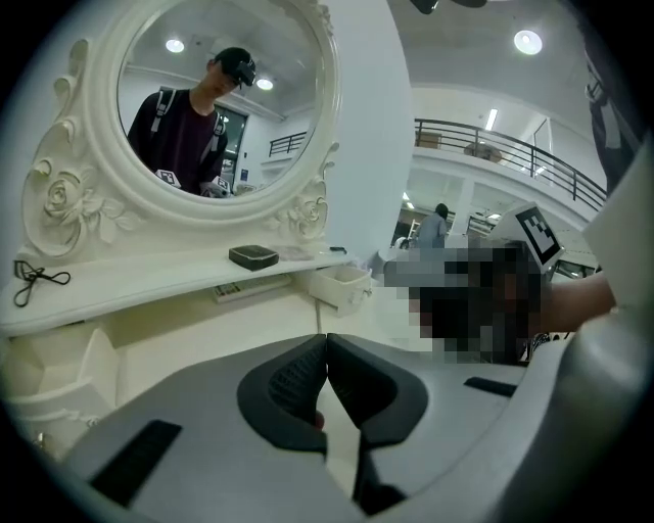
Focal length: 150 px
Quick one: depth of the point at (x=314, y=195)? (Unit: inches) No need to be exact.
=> 17 inches
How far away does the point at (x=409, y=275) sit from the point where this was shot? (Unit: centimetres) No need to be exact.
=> 13 centimetres
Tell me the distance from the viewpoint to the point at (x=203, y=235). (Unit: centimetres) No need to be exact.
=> 24 centimetres
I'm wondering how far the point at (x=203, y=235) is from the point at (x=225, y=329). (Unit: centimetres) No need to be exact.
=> 17 centimetres
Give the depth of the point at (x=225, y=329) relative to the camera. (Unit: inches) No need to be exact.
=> 8 inches
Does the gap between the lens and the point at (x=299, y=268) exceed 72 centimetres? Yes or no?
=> No
